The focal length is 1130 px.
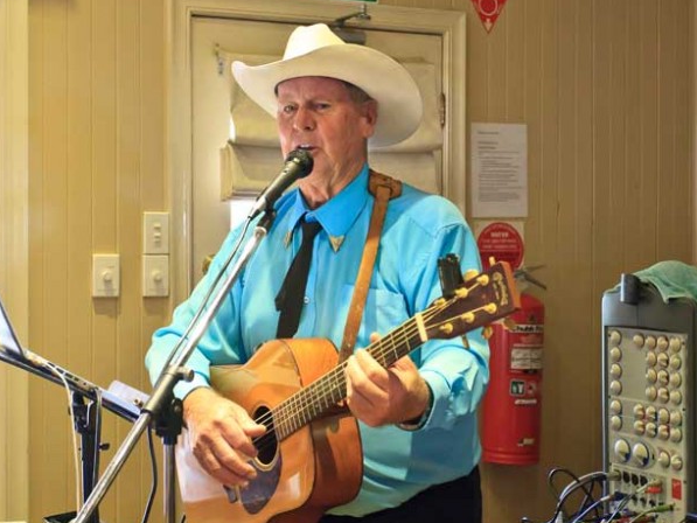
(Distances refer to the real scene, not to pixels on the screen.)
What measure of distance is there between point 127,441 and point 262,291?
623mm

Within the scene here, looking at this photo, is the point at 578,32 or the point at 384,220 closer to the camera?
the point at 384,220

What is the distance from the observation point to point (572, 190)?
3.58 meters

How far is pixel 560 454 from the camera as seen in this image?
11.7 feet

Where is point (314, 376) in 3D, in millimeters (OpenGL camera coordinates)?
(-57, -195, -1916)

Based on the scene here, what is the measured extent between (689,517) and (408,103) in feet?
3.41

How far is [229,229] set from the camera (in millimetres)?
3134

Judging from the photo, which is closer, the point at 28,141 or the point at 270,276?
the point at 270,276

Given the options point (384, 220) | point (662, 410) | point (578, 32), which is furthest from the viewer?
point (578, 32)

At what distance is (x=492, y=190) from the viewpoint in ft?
11.3

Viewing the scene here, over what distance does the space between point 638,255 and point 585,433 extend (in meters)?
0.60

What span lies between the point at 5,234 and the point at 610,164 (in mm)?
1885

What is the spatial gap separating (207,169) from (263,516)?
1.38 m

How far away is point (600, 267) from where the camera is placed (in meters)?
3.61

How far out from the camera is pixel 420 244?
6.45ft

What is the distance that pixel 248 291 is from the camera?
85.4 inches

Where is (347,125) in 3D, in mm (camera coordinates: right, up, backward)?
(-2, 250, -2075)

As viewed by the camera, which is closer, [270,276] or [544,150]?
[270,276]

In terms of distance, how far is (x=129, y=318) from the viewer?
3.03 metres

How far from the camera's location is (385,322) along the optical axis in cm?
195

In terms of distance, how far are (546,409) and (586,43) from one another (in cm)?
117

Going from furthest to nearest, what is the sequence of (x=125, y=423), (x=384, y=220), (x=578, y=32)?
(x=578, y=32) > (x=125, y=423) > (x=384, y=220)

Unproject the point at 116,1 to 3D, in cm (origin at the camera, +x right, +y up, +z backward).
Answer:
(-62, 69, -302)
